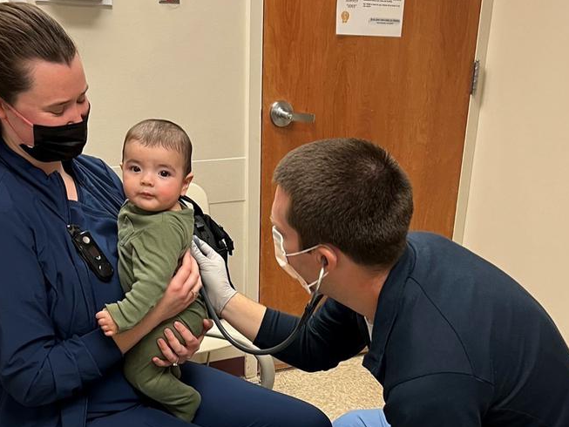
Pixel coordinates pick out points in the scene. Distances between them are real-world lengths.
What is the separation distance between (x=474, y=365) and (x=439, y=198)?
5.94 ft

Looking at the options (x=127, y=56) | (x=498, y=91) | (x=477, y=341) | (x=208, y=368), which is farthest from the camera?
(x=498, y=91)

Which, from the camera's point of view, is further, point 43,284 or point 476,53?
point 476,53

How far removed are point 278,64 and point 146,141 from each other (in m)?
1.04

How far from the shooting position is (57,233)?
1.18 meters

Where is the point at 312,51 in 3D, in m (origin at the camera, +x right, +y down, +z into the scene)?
(0.10, -0.59, 2.28)

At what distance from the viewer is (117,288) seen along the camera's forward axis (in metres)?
1.25

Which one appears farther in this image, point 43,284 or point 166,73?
point 166,73

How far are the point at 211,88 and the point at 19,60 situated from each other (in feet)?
3.56

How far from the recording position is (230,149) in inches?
88.8

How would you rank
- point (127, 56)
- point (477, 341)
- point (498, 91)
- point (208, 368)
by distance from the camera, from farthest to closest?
point (498, 91) > point (127, 56) > point (208, 368) > point (477, 341)

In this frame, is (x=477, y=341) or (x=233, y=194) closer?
(x=477, y=341)

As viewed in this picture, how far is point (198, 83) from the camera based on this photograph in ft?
7.01

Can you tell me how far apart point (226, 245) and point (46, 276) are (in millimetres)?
486

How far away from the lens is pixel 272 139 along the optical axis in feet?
7.55

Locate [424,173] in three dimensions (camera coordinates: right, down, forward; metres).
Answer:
(0.60, -0.17, 2.68)

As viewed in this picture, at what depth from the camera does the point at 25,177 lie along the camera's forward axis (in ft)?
3.87

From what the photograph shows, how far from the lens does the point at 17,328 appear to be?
1.08 metres

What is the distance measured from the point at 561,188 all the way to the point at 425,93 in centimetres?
65

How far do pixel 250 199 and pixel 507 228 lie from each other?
1.12m

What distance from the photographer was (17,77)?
3.67 ft

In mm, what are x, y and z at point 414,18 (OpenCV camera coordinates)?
(505, -756, 2427)

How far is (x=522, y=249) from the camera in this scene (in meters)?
2.56
